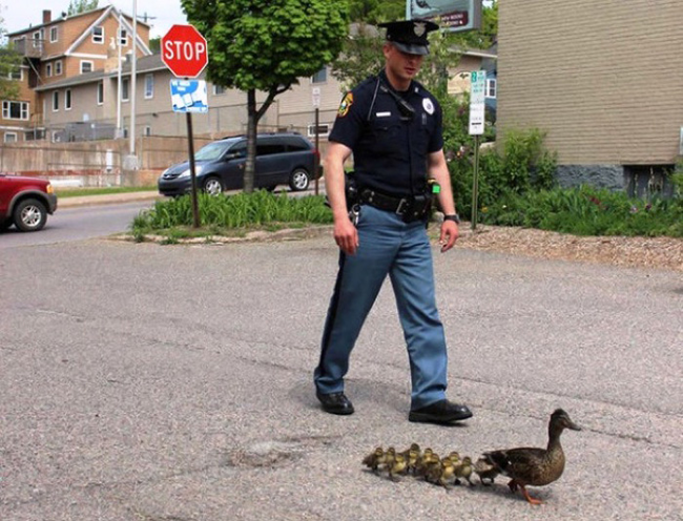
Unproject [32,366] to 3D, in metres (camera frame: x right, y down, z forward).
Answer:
(-2.15, 0.73, 6.92)

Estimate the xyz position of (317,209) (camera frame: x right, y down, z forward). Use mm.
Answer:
(-406, -874, 17109)

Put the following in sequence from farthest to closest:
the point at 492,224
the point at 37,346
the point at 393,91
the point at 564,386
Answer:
the point at 492,224, the point at 37,346, the point at 564,386, the point at 393,91

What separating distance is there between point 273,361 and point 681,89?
9.93 meters

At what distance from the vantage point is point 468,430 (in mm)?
5332

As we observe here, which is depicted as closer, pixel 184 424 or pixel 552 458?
pixel 552 458

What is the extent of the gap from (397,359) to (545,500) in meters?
2.99

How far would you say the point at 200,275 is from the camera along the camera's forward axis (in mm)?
11742

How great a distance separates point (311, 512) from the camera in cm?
409

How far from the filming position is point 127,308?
9.60m

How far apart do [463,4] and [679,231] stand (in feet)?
30.3

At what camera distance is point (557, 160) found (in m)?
16.5

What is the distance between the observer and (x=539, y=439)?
16.9 feet

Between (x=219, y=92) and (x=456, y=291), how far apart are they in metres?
43.1

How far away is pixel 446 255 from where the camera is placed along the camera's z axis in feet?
43.4

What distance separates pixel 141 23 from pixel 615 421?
7636 centimetres

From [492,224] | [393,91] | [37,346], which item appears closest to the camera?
[393,91]

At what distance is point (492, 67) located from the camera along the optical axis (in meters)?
46.1

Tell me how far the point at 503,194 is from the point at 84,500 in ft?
41.7

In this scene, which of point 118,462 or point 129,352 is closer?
point 118,462

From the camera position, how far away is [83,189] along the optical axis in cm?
3275

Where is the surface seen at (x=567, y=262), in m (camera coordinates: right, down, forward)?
(2.83, 0.02, 12.48)

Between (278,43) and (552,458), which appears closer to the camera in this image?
(552,458)
